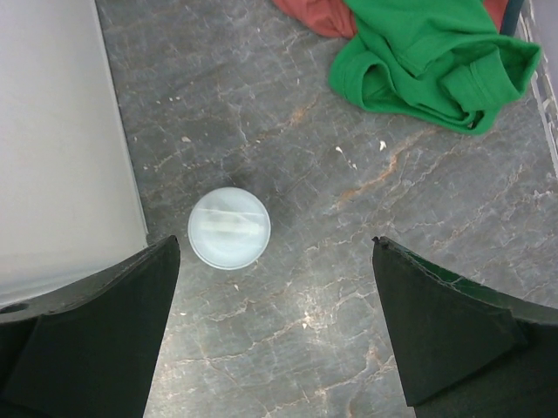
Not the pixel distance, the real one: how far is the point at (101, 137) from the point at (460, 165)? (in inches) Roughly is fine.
14 inches.
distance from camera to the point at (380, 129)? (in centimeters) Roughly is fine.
37 centimeters.
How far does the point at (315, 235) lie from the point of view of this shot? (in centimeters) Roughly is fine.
35 centimeters.
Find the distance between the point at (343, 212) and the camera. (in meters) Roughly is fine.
0.36 meters.
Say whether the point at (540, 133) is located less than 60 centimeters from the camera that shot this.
Yes.
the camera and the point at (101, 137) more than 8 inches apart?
Yes.
